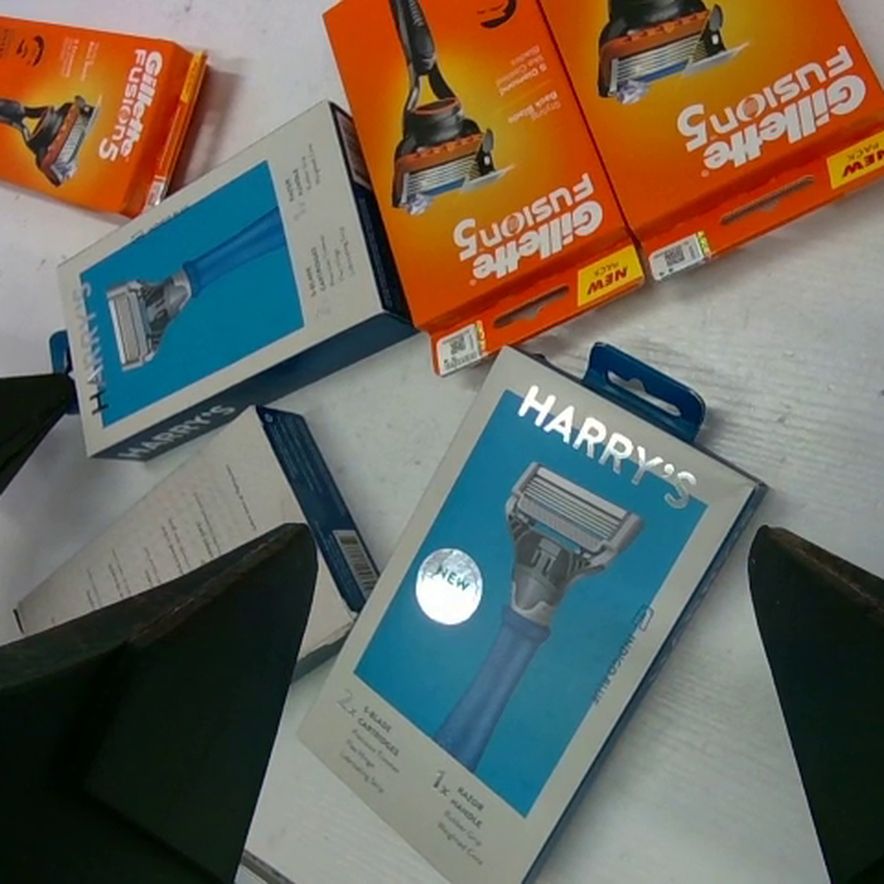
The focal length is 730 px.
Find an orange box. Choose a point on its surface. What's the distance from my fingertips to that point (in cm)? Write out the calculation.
Where the fingertips would meet: at (517, 530), depth: about 14.9 cm
Orange box: at (509, 238), depth: about 30.0 cm
Forward = object depth - fingertip depth = 30.0 - 14.9 = 15.1 cm
Right of the fingertips: about -0.6 cm
Down from the fingertips: about -10.2 cm
Distance = sqrt(forward^2 + right^2 + down^2) = sqrt(15.1^2 + (-0.6)^2 + (-10.2)^2) = 18.2 cm
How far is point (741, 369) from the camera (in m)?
0.284
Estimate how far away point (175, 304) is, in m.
0.358
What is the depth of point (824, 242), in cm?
27.7
